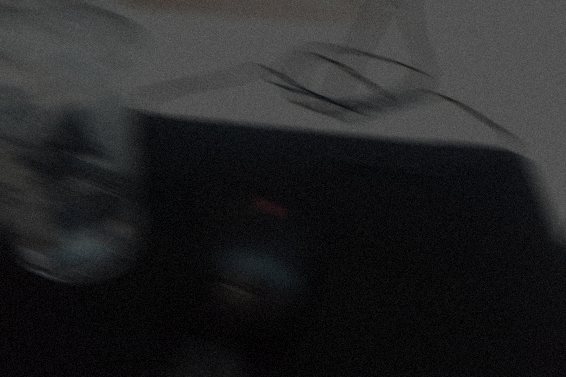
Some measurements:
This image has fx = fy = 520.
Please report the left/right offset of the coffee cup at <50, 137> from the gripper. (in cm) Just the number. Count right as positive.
-8.7
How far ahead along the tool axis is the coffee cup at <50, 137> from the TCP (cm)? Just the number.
13.7
